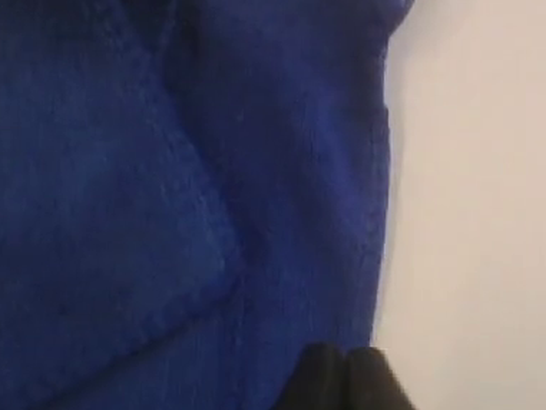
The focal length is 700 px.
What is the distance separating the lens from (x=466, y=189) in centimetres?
17.5

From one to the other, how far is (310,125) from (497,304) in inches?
2.54

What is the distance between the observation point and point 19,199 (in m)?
0.168

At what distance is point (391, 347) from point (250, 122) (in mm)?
67

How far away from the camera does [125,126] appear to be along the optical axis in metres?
0.175

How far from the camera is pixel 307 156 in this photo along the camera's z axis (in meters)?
0.178

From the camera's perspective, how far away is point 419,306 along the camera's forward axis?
0.168 meters

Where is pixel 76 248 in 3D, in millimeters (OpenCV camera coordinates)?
(-45, 10, 168)

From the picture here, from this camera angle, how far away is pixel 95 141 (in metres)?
0.173

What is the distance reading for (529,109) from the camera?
17.9 cm

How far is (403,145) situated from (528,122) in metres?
0.033

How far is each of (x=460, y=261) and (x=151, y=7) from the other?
10.2cm

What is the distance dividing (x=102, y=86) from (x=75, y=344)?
0.201 feet

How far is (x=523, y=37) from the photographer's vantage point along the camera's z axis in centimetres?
18.4

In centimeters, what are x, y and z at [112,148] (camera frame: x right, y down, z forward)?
(-3.8, -1.3, 17.3)

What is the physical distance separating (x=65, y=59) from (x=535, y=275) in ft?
0.408

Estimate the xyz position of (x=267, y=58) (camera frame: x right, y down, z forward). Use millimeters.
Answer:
(-1, -38, 187)

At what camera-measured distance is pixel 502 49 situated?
184 millimetres
